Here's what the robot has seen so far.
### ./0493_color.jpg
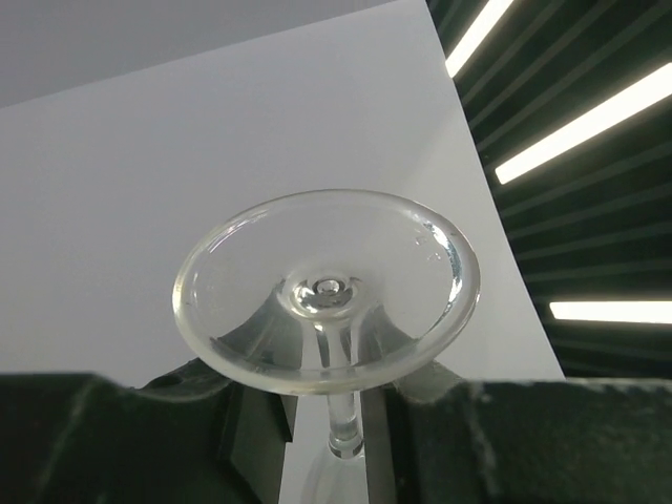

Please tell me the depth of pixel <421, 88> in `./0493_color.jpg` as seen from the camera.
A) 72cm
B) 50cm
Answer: A
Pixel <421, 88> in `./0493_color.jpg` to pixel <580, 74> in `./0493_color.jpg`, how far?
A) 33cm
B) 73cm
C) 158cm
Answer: C
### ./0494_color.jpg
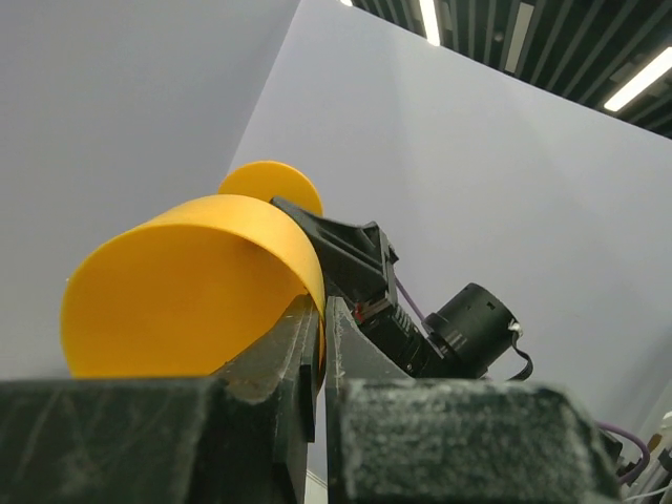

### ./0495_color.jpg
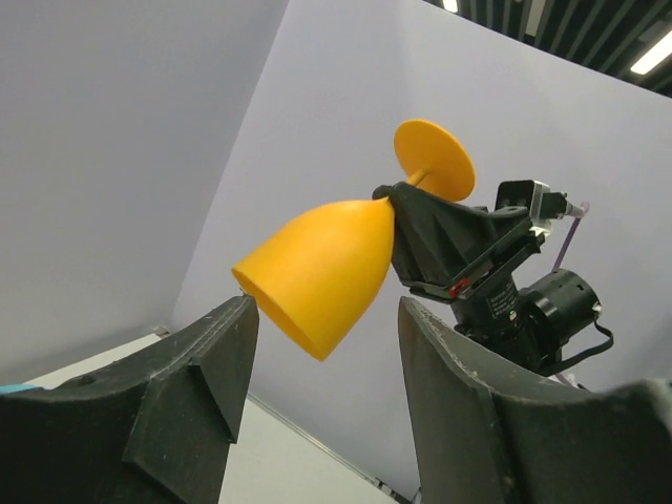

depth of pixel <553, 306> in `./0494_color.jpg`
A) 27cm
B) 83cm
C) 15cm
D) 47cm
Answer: B
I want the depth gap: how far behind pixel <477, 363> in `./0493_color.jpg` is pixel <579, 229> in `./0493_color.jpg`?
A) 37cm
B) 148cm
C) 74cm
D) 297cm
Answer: B
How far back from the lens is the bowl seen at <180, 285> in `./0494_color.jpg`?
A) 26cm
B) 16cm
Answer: B
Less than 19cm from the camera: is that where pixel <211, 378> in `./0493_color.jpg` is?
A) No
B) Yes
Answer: B
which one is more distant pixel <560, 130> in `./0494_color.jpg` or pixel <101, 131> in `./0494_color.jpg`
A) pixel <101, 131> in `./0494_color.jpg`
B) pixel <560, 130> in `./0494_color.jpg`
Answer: B
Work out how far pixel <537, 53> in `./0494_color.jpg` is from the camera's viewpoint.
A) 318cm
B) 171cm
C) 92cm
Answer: A
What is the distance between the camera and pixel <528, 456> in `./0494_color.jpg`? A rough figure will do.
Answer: 3cm.
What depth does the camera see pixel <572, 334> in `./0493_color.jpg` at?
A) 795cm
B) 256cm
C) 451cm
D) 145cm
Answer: B
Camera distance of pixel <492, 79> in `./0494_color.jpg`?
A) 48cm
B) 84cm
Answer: B
